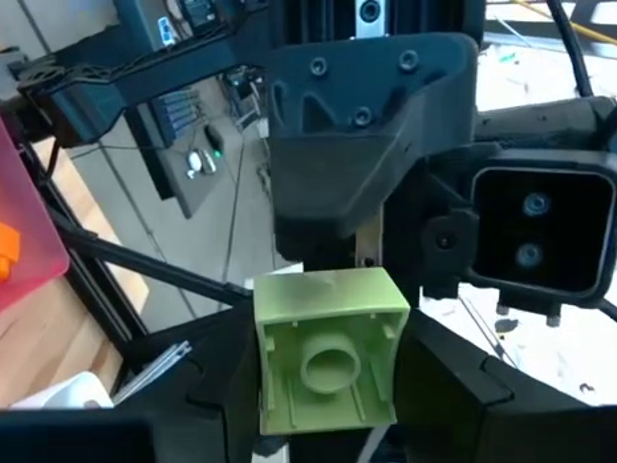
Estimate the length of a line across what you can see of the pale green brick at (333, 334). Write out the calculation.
True size ≈ 3.6 cm
Opposite edges: (330, 270), (338, 429)
Apparent size = √((338 − 330)² + (429 − 270)²) = 159 px
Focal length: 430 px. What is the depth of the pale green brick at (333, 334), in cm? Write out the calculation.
Distance from the camera = focal length × true size / apparent size = 430 × 3.6 / 159 = 9.7 cm
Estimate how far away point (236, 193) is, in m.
5.49
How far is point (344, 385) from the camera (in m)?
0.09
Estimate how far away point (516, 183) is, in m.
0.14
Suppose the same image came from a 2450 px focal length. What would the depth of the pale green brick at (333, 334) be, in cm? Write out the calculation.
Distance from the camera = focal length × true size / apparent size = 2450 × 3.6 / 159 = 55.5 cm
